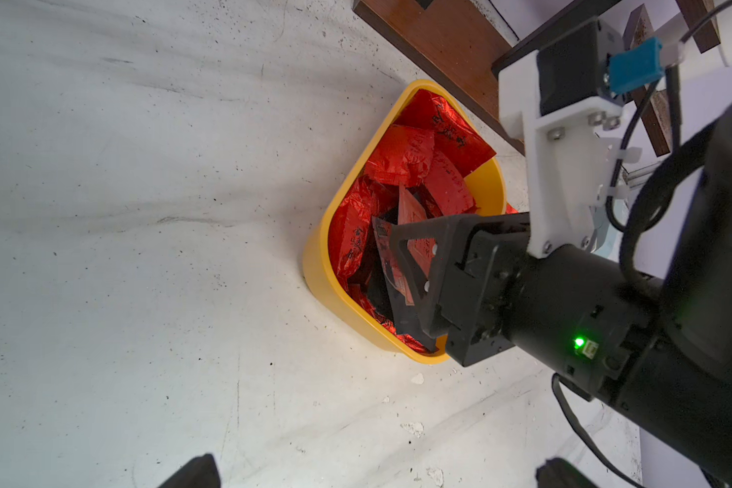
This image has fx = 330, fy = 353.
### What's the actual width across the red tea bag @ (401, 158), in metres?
~0.05m

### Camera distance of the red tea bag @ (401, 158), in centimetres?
~30cm

